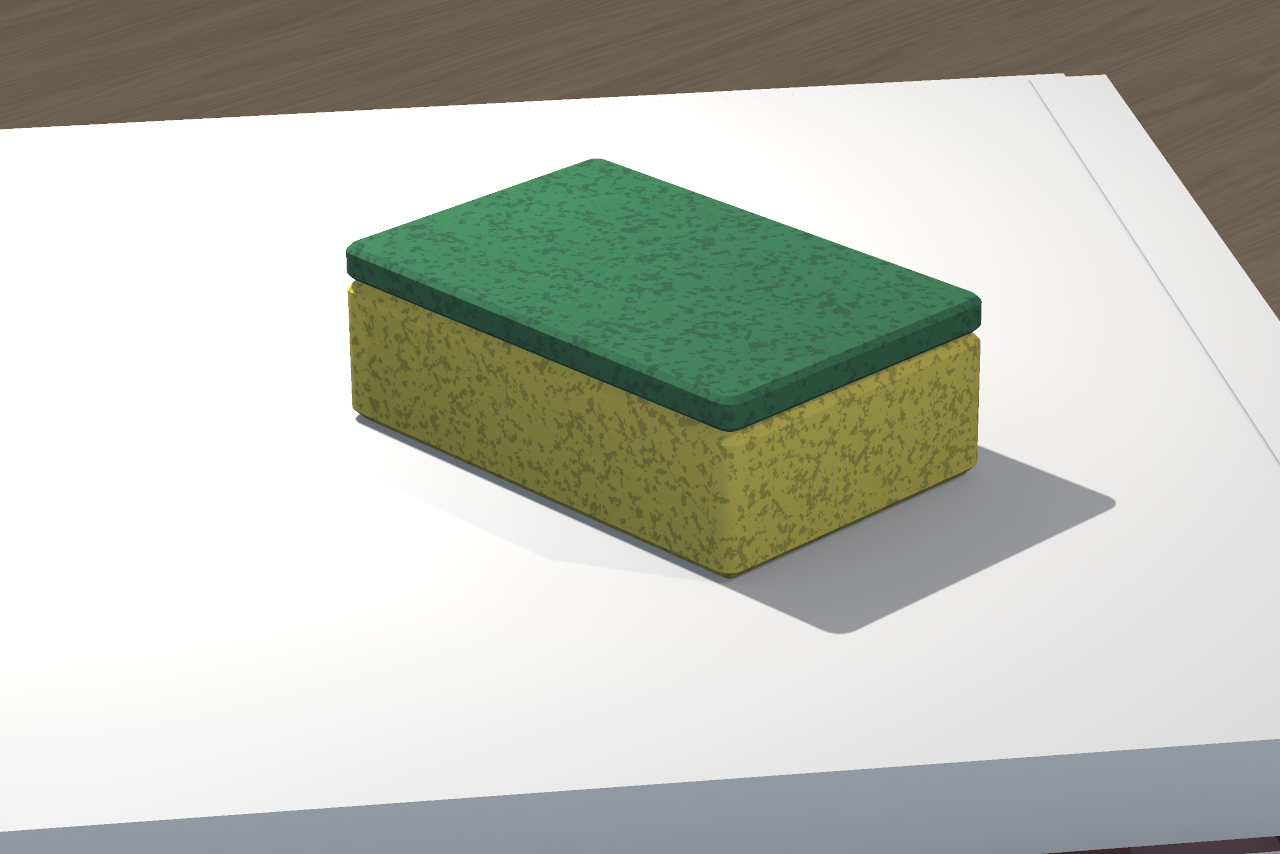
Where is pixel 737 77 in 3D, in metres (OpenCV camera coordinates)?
(0.051, -0.183, 2.143)

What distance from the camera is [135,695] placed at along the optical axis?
60.9 centimetres

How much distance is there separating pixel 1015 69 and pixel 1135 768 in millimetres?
1582

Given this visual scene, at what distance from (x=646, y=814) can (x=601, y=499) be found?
0.08m

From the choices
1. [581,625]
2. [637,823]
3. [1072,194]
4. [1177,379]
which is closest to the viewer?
[637,823]

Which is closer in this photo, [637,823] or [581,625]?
[637,823]

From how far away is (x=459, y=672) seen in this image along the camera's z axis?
2.016 feet

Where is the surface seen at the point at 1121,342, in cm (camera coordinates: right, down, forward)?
(8.5, -1.5, 72.6)

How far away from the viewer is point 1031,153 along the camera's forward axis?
0.81 m

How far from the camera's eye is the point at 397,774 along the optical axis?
0.59 meters

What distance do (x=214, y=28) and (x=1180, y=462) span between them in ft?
5.22

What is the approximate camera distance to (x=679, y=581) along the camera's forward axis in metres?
0.64

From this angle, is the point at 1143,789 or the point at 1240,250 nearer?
the point at 1143,789

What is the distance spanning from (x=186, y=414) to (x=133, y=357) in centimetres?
2.7

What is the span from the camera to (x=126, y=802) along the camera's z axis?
579 millimetres

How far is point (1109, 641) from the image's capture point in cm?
62.2

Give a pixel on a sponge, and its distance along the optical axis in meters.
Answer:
(666, 362), 0.640 meters

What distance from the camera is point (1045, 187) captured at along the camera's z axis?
2.609 ft
